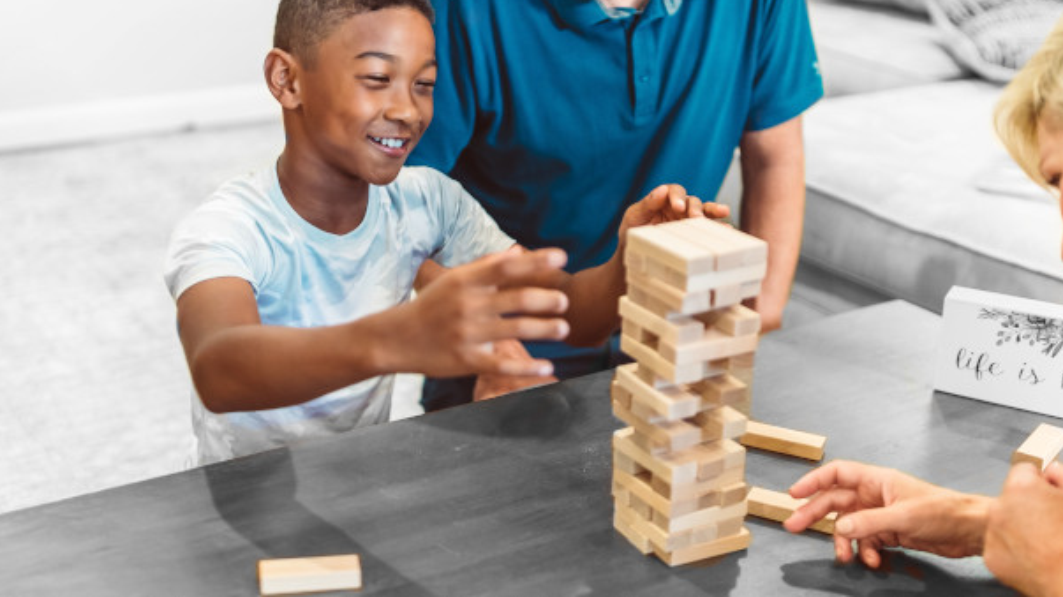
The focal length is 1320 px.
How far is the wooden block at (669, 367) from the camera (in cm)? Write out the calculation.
Edges: (620, 343), (725, 369)
Physical size ≈ 7.7 cm
Apparent size = √((725 − 620)² + (369 − 343)²) = 108 px
Distance from the camera = focal length × physical size ÷ apparent size = 1320 × 7.7 ÷ 108 = 94.1 cm
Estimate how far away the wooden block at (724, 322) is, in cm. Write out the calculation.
Edges: (700, 321), (758, 315)
Physical size ≈ 4.2 cm
Apparent size = √((758 − 700)² + (321 − 315)²) = 58 px
Distance from the camera = focal length × physical size ÷ apparent size = 1320 × 4.2 ÷ 58 = 95.6 cm
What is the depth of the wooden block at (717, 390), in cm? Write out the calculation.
Edges: (691, 386), (749, 401)
Physical size ≈ 4.4 cm
Apparent size = √((749 − 691)² + (401 − 386)²) = 60 px
Distance from the camera = focal length × physical size ÷ apparent size = 1320 × 4.4 ÷ 60 = 96.8 cm
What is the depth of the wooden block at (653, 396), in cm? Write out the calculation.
Edges: (616, 370), (698, 412)
Physical size ≈ 6.6 cm
Apparent size = √((698 − 616)² + (412 − 370)²) = 92 px
Distance from the camera = focal length × physical size ÷ apparent size = 1320 × 6.6 ÷ 92 = 94.7 cm
